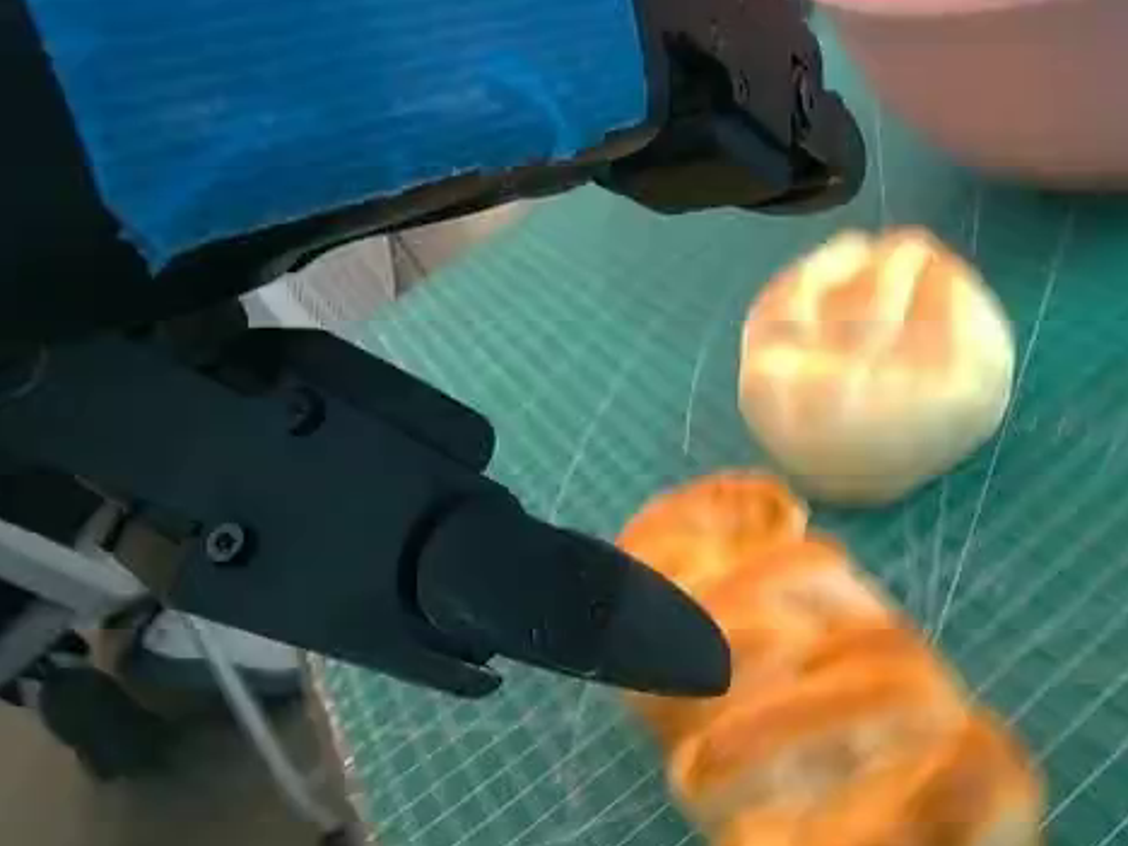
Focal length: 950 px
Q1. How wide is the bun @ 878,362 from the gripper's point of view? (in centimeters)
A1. 7.6 centimeters

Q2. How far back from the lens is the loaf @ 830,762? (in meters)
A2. It's roughly 0.165 meters from the lens.

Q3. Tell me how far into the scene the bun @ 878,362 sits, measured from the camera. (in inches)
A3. Roughly 9.7 inches.

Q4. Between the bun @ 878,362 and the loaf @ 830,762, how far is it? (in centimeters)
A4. Close to 11.2 centimeters.

